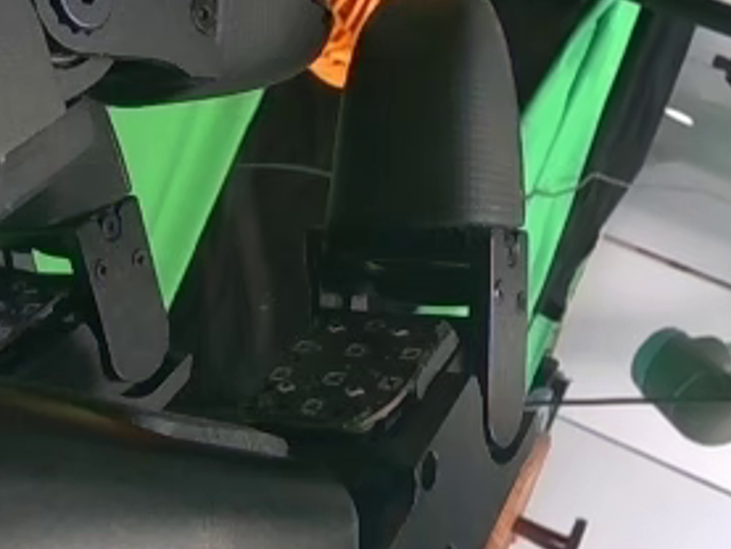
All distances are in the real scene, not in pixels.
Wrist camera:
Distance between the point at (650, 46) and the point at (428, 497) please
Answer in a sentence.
A straight line from the point at (650, 46) to the point at (428, 497) would be 1030 mm long.
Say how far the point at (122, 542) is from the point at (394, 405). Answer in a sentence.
Measured in 3D, the distance from the point at (122, 542) to the point at (394, 405) is 61 mm.
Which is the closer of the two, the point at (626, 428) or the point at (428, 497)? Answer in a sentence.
Between the point at (428, 497) and the point at (626, 428), the nearer to the camera turns out to be the point at (428, 497).
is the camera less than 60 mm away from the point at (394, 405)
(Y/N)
N
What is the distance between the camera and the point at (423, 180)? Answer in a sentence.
From where the picture was taken, the point at (423, 180) is about 162 mm away.
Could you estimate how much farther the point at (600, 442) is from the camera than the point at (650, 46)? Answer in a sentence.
Seen from the camera, the point at (600, 442) lies further off than the point at (650, 46) by about 600 mm.
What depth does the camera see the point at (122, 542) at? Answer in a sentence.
By my estimate, the point at (122, 542) is 79 mm from the camera.
